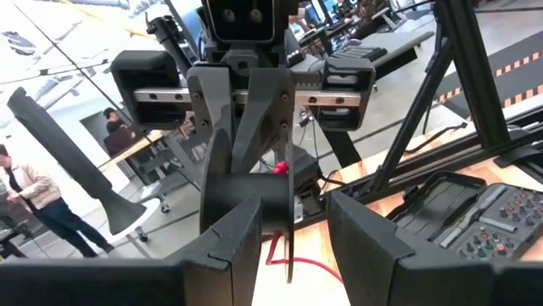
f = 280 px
| estimated 3D distance, the spot at x=365, y=271 to the spot at x=353, y=116 | 16.5 centimetres |
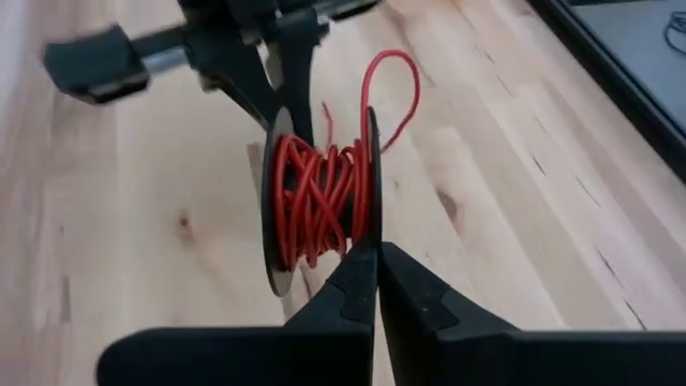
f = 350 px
| estimated 3D distance, the spot at x=552, y=129 to the spot at x=565, y=176 | 5.1 centimetres |
